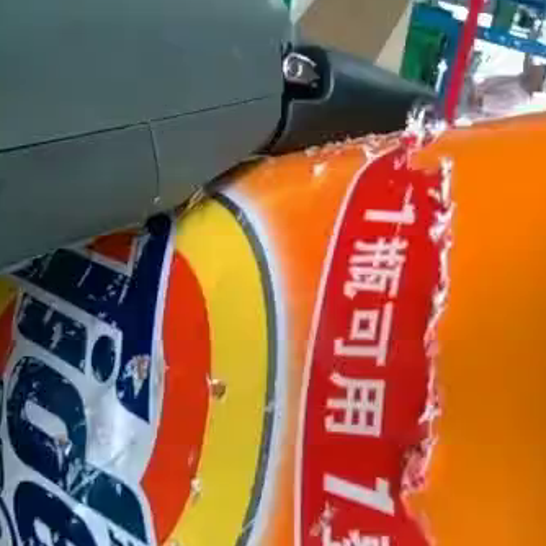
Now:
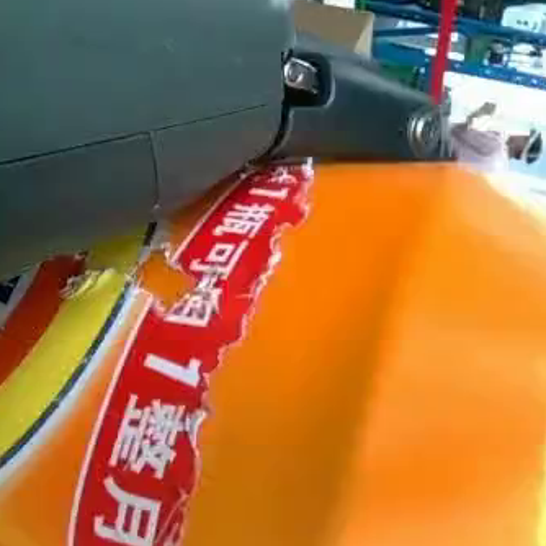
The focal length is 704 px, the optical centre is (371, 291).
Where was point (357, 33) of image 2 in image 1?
[396, 17]
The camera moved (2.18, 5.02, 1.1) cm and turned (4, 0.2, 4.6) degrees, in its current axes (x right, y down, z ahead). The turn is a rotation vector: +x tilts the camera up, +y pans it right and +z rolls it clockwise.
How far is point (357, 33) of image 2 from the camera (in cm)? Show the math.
Same point in image 1: (396, 17)
Lens distortion: small
Without the rotation = (396, 17) rotated by (-4, -0.2, -4.6) degrees = (373, 71)
Disparity in y = 71 − 33 = 38 px
Pixels from centre = 71 − 291 = -220 px
Depth = (focal length × move down − pixels from centre × move ahead) ÷ disparity = (704 × 5.02 − (-220) × 1.1) ÷ 38 = (3534.08 − (-242)) ÷ 38 = 3776.08 ÷ 38 = 99.4 cm
